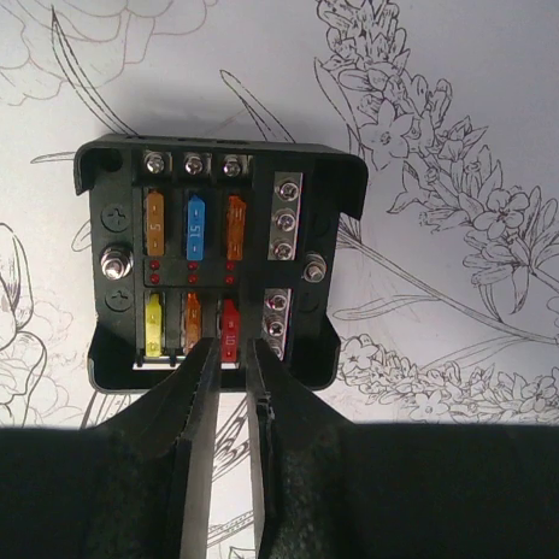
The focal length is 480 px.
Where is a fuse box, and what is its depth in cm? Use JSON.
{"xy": [216, 231], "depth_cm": 15.4}
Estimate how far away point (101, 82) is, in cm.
15.7
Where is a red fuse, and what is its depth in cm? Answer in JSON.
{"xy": [229, 337], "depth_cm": 16.5}
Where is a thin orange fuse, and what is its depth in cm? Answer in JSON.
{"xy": [237, 207], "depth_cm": 14.7}
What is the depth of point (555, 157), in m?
0.19
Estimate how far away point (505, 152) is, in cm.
18.3
